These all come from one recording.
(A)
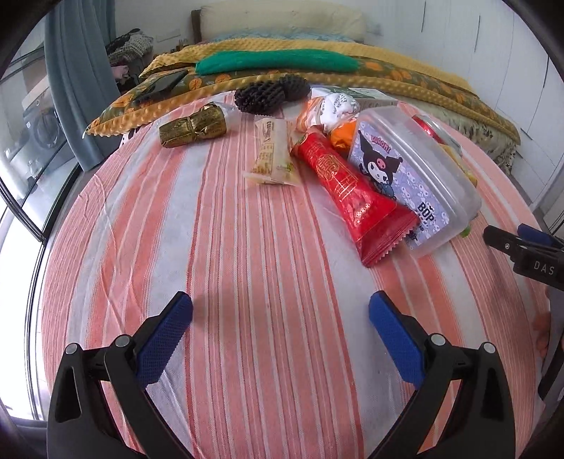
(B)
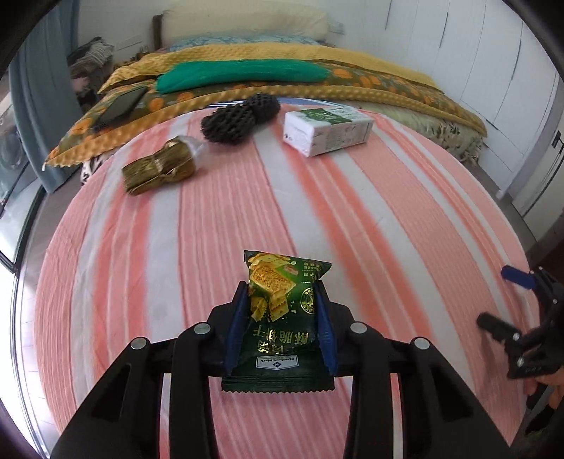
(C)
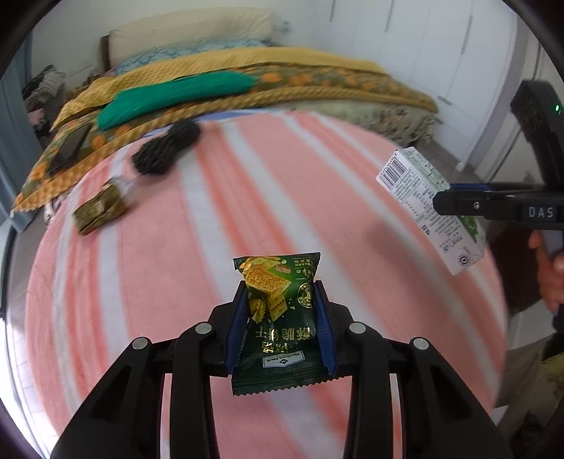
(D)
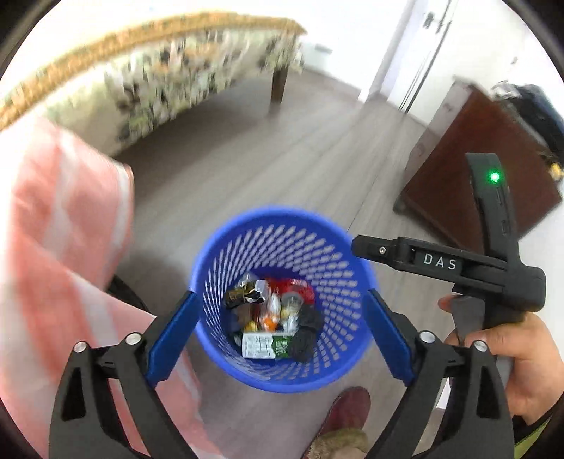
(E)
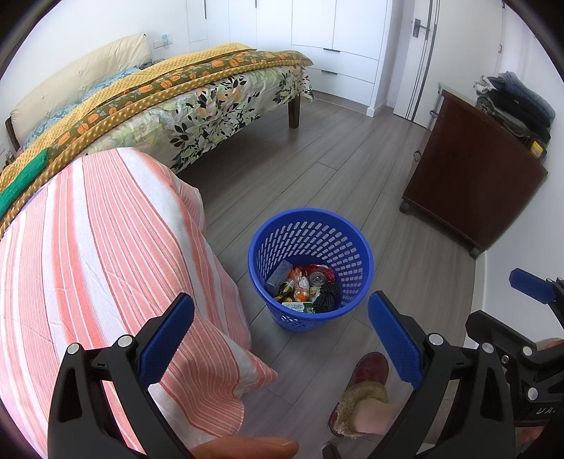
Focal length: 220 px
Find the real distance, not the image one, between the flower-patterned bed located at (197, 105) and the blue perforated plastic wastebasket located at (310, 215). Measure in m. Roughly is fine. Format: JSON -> {"estimate_m": 0.54}
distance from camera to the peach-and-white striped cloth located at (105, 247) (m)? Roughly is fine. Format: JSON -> {"estimate_m": 0.17}
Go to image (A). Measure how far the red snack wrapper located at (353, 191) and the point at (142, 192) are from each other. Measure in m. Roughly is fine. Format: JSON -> {"estimate_m": 0.18}
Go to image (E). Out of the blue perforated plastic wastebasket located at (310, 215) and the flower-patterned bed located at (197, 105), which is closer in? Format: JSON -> {"estimate": "blue perforated plastic wastebasket"}
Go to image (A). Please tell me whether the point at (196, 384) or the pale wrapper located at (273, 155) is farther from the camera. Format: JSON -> {"estimate": "pale wrapper located at (273, 155)"}
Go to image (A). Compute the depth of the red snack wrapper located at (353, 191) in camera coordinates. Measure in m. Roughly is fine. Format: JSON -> {"estimate_m": 0.12}
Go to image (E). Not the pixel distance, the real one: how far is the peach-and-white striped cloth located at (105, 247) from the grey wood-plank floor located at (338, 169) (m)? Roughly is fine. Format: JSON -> {"estimate_m": 1.01}
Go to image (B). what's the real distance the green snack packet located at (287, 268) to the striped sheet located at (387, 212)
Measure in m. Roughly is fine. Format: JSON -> {"estimate_m": 0.13}
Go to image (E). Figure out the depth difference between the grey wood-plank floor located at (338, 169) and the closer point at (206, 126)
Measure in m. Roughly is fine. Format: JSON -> {"estimate_m": 0.33}
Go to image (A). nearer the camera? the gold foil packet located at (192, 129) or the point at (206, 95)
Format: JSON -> {"estimate": "gold foil packet located at (192, 129)"}
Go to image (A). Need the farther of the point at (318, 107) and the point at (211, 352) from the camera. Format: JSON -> {"estimate": "point at (318, 107)"}
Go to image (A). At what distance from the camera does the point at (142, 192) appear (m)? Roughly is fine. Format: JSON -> {"estimate_m": 0.17}
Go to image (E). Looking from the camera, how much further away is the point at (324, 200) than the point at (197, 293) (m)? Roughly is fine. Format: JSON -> {"estimate_m": 0.68}
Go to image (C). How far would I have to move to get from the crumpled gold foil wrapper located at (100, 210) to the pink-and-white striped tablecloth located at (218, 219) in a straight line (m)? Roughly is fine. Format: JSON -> {"estimate_m": 0.14}
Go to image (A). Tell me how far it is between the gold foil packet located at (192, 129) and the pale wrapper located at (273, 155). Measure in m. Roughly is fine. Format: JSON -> {"estimate_m": 0.11}
